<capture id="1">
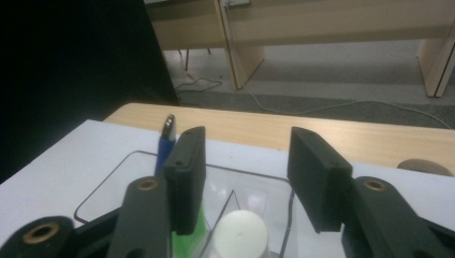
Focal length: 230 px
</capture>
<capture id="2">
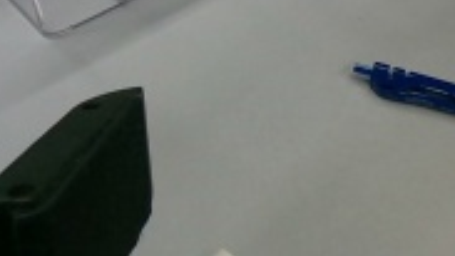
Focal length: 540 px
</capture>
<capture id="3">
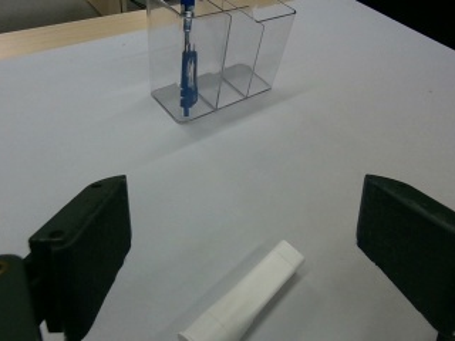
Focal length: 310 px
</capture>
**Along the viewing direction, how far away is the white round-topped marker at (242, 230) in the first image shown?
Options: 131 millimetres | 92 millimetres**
131 millimetres

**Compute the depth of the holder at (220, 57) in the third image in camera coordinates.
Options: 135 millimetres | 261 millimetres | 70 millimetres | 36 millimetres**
261 millimetres

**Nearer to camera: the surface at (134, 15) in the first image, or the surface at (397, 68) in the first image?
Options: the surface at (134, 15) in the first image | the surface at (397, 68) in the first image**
the surface at (134, 15) in the first image

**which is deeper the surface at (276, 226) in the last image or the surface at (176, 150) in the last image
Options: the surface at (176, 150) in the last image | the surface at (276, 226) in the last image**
the surface at (176, 150) in the last image

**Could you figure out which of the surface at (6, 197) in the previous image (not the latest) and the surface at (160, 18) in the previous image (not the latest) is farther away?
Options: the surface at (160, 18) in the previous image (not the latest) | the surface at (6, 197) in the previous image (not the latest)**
the surface at (160, 18) in the previous image (not the latest)

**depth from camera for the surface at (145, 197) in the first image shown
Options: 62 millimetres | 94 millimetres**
62 millimetres

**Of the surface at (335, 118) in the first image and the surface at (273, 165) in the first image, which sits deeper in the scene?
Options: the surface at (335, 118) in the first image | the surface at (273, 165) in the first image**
the surface at (335, 118) in the first image

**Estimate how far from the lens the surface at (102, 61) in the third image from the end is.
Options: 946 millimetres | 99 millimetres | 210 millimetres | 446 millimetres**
946 millimetres

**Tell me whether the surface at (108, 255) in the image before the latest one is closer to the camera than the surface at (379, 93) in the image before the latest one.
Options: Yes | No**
Yes

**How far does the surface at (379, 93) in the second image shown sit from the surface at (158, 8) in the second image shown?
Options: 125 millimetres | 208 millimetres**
125 millimetres

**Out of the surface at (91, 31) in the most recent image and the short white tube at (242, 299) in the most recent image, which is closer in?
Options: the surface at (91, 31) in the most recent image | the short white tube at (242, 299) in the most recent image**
the short white tube at (242, 299) in the most recent image

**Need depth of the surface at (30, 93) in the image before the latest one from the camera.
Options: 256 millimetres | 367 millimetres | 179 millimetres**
256 millimetres

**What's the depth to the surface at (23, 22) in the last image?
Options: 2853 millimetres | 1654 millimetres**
1654 millimetres

